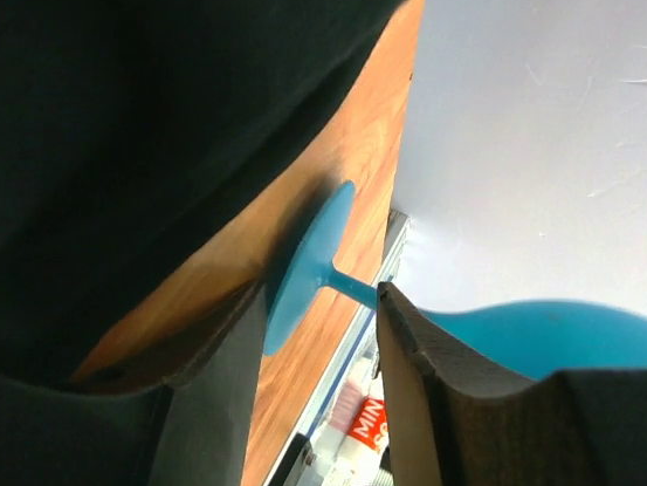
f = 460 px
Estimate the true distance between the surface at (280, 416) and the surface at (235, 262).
6.7 in

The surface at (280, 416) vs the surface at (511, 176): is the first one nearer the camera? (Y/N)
Y

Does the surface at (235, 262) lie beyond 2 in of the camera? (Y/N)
Y

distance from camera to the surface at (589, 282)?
14.7 in

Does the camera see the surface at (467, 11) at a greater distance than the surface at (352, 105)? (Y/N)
Y

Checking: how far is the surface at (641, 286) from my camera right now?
13.6 in

